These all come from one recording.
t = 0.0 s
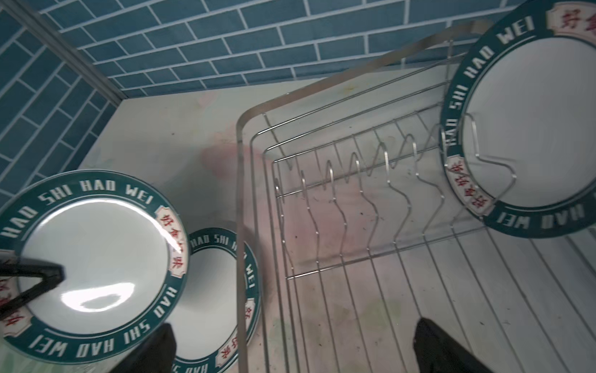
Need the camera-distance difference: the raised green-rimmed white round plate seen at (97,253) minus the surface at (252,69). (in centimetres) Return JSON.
{"answer_cm": -31.9}
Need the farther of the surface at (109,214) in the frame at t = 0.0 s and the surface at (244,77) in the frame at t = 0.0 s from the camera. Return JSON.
{"answer": "surface at (244,77) in the frame at t = 0.0 s"}
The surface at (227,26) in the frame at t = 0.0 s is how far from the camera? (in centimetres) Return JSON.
{"answer_cm": 47.6}
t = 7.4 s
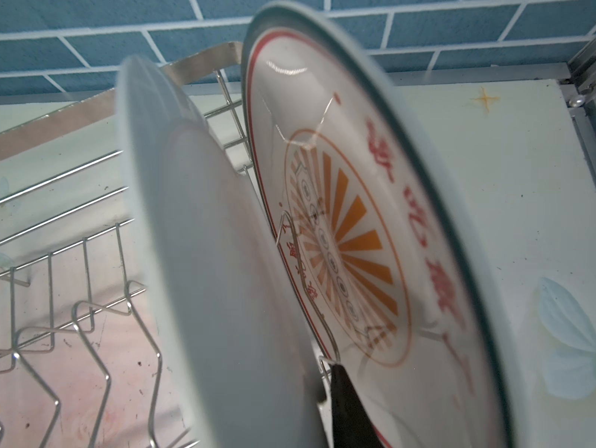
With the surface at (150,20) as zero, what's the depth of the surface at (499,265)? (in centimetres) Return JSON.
{"answer_cm": -4.9}
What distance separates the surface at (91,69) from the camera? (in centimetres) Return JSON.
{"answer_cm": 31.2}
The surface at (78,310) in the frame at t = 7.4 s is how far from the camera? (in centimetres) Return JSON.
{"answer_cm": 22.7}
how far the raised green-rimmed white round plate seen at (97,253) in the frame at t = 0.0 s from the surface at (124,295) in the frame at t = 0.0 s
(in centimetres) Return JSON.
{"answer_cm": 4.7}
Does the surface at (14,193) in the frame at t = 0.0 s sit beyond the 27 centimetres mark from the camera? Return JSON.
{"answer": true}
